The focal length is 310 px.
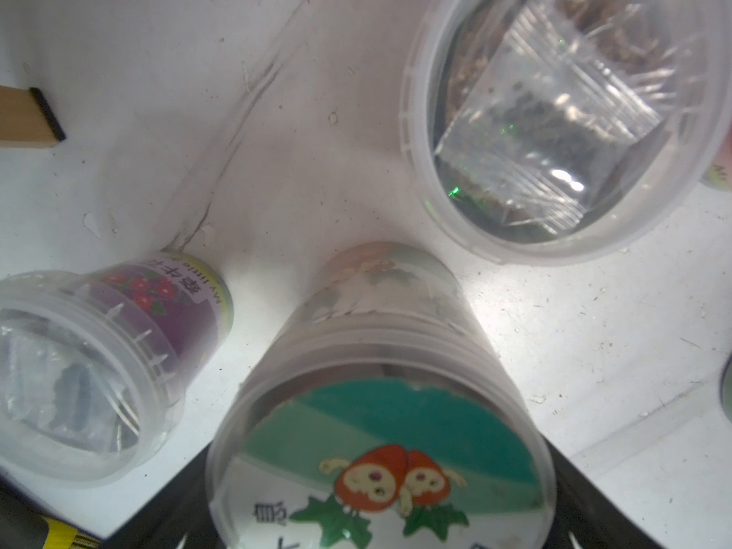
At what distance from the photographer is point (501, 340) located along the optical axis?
5.95 inches

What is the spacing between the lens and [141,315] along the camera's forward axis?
0.101 m

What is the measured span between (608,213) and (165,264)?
6.16 inches

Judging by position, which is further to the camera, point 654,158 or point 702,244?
point 702,244

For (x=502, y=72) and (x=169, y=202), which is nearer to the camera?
(x=502, y=72)

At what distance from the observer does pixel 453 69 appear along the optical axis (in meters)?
0.067

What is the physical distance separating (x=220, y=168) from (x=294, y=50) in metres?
0.055

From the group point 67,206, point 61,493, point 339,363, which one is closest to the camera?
point 339,363

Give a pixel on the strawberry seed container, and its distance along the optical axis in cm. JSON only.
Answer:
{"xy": [379, 451], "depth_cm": 6.4}

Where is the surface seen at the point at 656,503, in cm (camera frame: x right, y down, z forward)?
(17.2, 12.7, 17.5)

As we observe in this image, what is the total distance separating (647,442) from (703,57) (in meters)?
0.185

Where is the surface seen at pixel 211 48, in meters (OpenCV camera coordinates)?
(-0.060, -0.083, 0.123)

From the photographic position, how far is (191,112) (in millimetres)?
131

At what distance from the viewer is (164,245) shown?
15.1 centimetres

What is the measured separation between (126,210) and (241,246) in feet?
0.176

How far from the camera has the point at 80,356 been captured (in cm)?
10.3

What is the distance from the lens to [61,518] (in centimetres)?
22.3

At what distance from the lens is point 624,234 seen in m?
0.070
